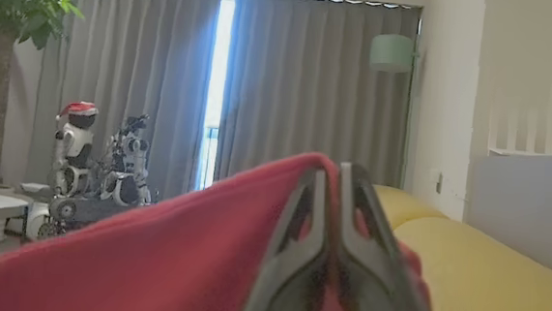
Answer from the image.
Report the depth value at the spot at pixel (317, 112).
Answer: 3.759 metres
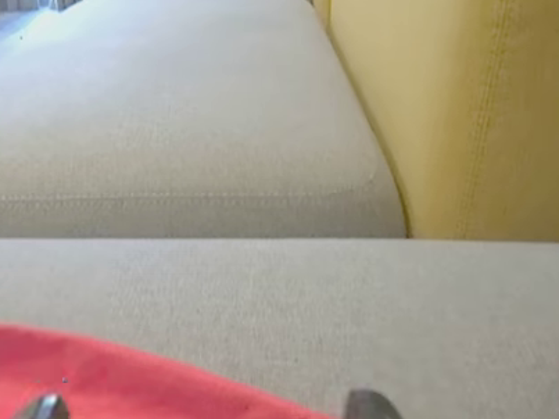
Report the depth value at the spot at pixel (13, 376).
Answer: 0.241 metres
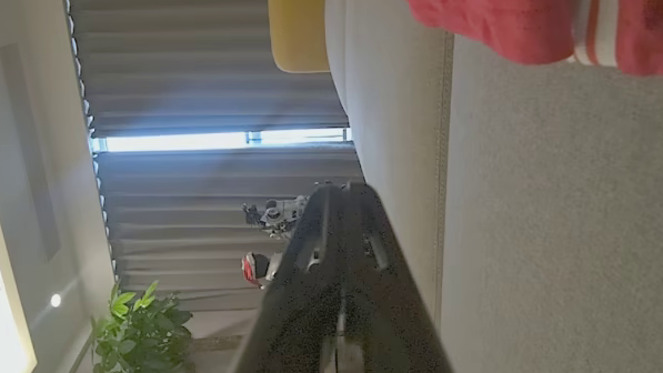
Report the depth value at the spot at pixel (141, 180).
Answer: 4.140 metres
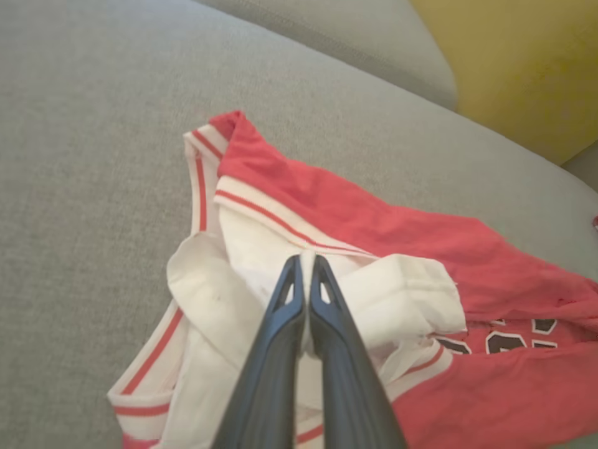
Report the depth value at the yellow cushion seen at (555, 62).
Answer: 0.540 metres
